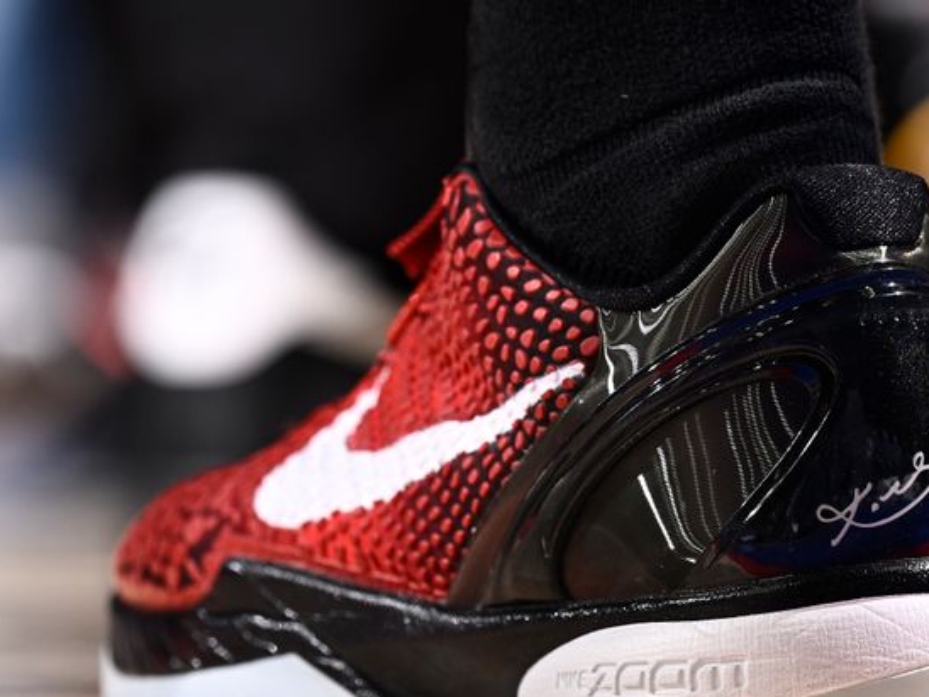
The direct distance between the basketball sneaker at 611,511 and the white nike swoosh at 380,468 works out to 7.8 centimetres.
